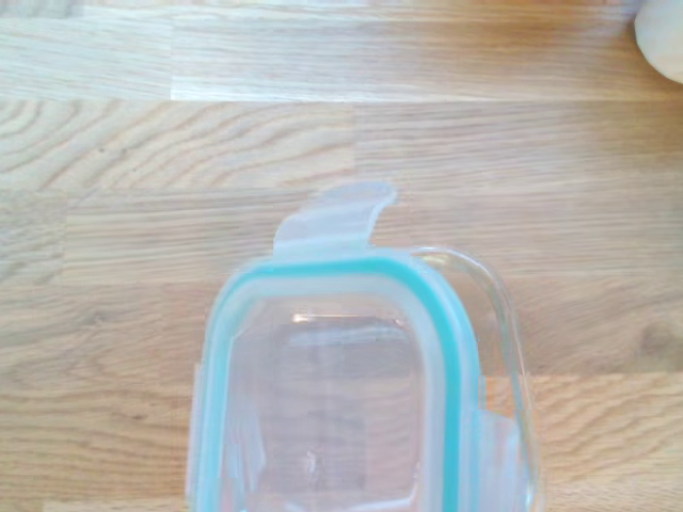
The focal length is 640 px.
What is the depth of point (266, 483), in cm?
30.6
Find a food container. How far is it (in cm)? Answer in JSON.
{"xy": [339, 386], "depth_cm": 31.9}
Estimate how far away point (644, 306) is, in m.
0.339
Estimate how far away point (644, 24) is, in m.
0.366
